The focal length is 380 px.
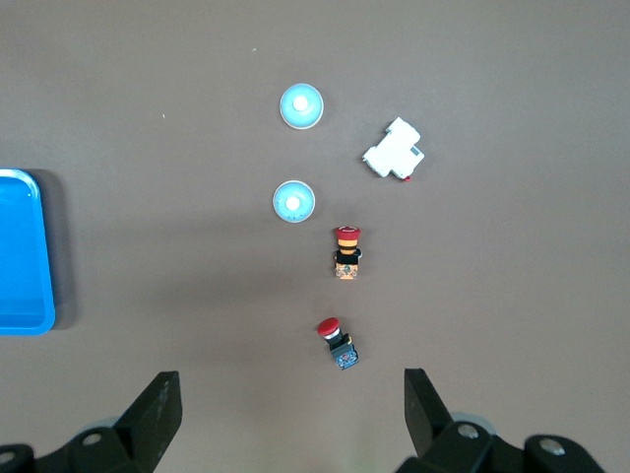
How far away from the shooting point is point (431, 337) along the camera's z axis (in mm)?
625

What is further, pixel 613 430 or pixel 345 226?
pixel 613 430

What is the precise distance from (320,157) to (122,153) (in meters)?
0.304

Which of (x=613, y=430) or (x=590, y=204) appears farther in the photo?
(x=613, y=430)

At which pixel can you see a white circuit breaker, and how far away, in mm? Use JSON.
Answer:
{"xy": [394, 150], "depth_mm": 539}

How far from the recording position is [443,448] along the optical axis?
0.098 meters

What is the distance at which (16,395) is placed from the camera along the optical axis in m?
0.660

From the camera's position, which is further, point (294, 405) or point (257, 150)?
point (294, 405)

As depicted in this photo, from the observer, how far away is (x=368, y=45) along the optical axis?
0.547 m

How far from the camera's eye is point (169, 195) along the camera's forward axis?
0.591 meters

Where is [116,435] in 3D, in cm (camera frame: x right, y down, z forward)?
(-5.8, 5.7, 10.8)

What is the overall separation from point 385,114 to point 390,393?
1.491 ft

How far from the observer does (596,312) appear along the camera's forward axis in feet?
2.007

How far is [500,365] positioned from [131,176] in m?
0.670

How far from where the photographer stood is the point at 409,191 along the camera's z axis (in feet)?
1.913

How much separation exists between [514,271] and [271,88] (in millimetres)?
471

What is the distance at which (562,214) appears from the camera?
58.4cm

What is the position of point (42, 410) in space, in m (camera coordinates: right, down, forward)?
(-0.483, 0.303, 0.664)
